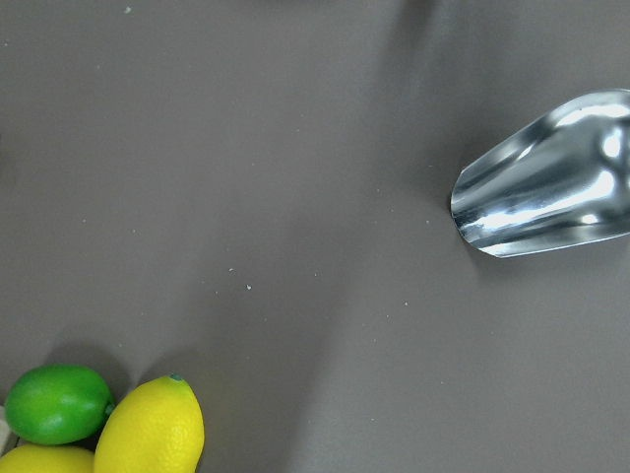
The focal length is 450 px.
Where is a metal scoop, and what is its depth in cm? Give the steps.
Pixel: (549, 189)
Edge pixels: (535, 121), (557, 248)
Size in the image = √((557 − 535)² + (248 − 121)²) = 129 px
Actual size ≈ 9.1 cm
Depth = focal length × actual size ÷ size in the image = 450 × 9.1 ÷ 129 = 31.7 cm
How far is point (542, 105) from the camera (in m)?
0.342
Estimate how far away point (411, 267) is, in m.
0.338
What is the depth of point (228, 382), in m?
0.340
